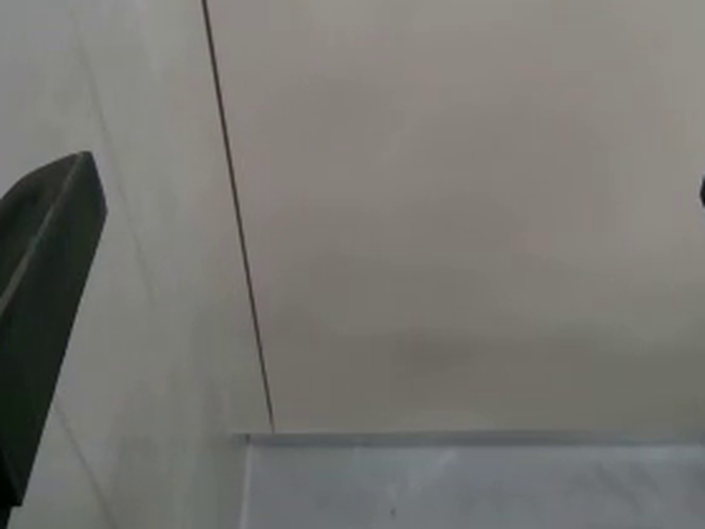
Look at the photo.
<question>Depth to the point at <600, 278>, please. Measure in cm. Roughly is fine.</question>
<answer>55</answer>
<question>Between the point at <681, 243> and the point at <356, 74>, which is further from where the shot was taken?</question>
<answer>point at <681, 243></answer>
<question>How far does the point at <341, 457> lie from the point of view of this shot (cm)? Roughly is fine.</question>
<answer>77</answer>
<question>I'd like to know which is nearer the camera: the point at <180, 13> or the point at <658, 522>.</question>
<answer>point at <180, 13></answer>
